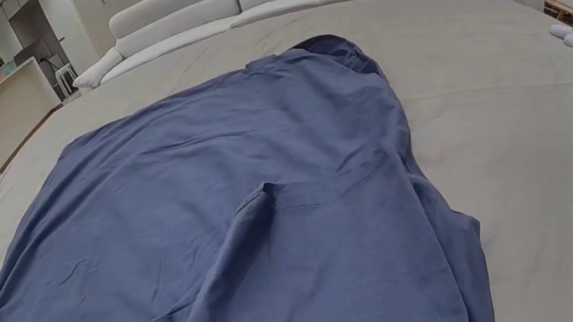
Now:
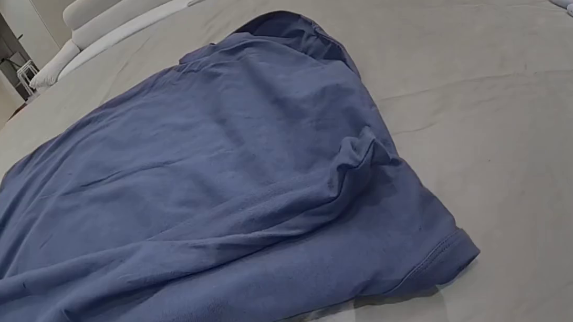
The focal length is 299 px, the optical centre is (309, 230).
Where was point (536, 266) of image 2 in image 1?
[511, 200]
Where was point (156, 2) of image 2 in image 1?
[200, 21]
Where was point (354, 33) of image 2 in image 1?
[384, 55]
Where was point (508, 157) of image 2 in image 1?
[493, 137]
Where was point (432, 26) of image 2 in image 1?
[445, 52]
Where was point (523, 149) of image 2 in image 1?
[505, 133]
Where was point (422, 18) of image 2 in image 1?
[438, 46]
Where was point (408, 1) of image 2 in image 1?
[429, 33]
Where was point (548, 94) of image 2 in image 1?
[531, 100]
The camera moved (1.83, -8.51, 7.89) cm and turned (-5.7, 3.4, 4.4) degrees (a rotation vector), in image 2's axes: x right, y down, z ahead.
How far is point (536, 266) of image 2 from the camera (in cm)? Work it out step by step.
Same point in image 1: (511, 200)
Lens distortion: too large to triangulate
Estimated depth ≈ 15.4 cm
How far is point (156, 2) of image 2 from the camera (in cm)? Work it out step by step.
Same point in image 1: (200, 21)
Lens distortion: too large to triangulate
Estimated depth ≈ 159.5 cm
